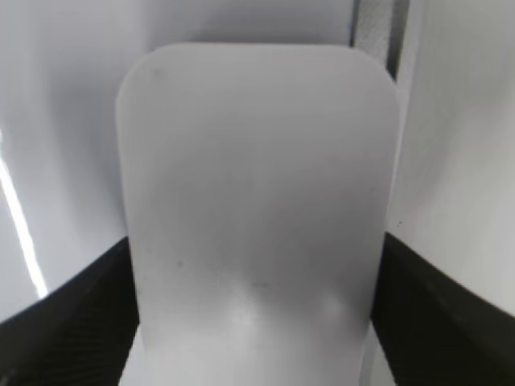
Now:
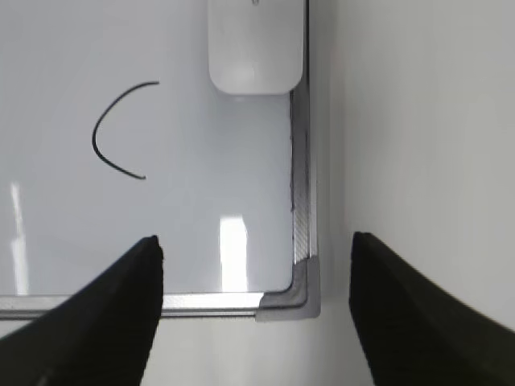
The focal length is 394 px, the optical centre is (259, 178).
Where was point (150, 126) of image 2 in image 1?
out of view
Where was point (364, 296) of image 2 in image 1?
on the gripper
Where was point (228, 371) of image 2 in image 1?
out of view
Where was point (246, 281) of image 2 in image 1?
out of view
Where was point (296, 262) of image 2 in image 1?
out of view
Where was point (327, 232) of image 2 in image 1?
out of view
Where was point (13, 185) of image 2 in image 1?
out of view
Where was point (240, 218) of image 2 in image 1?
out of view
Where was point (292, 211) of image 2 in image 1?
out of view
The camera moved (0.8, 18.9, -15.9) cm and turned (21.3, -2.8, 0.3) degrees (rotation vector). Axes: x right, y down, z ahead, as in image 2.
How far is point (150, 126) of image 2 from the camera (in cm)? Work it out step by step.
In image 1: out of view, so can't triangulate
Depth by eye ≈ 28.7 cm
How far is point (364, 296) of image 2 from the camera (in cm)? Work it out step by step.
In image 1: it moves with the camera, so can't triangulate
Depth by eye ≈ 10.6 cm
